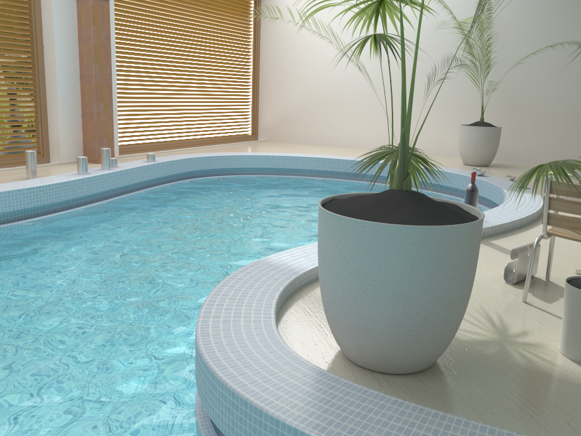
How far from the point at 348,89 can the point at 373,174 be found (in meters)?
3.10

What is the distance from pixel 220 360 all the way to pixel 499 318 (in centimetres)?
151

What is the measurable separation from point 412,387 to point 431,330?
0.24 m

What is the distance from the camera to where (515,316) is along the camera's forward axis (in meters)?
2.86

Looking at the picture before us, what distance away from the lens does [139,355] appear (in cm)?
286

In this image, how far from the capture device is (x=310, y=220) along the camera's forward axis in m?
5.95

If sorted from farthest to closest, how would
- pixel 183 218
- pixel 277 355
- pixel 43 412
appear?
1. pixel 183 218
2. pixel 43 412
3. pixel 277 355

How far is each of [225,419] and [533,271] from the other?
2.33 m

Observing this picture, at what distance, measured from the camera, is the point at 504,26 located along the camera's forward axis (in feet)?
31.1

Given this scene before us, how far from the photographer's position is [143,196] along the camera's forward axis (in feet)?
22.7

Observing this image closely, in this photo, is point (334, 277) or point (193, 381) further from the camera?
point (193, 381)

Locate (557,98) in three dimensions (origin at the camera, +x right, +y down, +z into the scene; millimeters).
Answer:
(4455, -1987, 9272)

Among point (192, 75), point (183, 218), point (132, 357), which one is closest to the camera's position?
point (132, 357)

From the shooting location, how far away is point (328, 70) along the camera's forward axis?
36.6ft

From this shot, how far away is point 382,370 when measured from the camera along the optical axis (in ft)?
7.25

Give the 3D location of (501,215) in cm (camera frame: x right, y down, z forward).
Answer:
(187, -3, 494)

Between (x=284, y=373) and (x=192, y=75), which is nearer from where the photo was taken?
(x=284, y=373)

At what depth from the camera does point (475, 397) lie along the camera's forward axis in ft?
6.81

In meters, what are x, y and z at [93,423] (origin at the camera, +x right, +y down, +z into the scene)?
(-0.80, 0.83, 2.28)

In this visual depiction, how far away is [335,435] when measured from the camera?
1.69 meters

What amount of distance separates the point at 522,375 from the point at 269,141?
33.5ft

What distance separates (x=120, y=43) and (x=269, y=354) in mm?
7810

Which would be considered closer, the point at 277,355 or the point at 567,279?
the point at 277,355
